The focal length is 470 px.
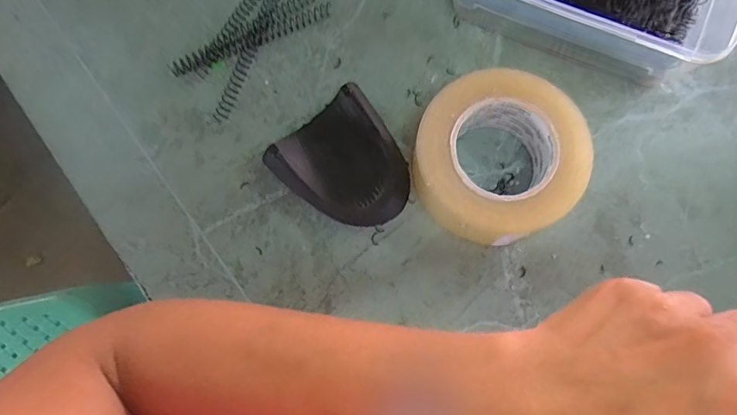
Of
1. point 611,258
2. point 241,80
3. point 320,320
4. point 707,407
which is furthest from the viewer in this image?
point 241,80

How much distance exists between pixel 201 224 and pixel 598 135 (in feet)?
1.154

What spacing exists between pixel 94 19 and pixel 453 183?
39.7cm

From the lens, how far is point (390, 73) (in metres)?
0.431

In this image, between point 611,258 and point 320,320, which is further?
point 611,258

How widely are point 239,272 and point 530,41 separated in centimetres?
33.3

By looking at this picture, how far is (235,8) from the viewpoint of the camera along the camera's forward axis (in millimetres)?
449

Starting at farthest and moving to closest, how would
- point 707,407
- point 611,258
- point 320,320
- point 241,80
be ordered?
point 241,80 → point 611,258 → point 320,320 → point 707,407

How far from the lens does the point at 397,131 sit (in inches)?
16.40

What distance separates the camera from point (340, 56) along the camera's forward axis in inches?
17.29

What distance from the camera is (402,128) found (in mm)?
417

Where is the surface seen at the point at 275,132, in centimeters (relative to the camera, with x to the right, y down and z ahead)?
(-8.2, -6.6, 41.5)

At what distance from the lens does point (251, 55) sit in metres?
0.439

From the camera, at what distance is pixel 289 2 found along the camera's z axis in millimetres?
450

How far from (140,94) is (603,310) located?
1.408ft

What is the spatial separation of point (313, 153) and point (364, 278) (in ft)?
0.364

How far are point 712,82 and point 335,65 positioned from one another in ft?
1.125

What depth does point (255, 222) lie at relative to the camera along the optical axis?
1.304 feet

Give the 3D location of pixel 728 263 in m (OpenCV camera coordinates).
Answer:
(0.294, 0.046, 0.382)

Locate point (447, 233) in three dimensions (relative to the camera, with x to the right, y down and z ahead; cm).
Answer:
(6.7, 2.2, 39.3)

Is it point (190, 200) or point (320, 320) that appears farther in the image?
point (190, 200)

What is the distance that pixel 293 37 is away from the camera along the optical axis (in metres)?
0.445

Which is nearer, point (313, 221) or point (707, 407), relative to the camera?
point (707, 407)
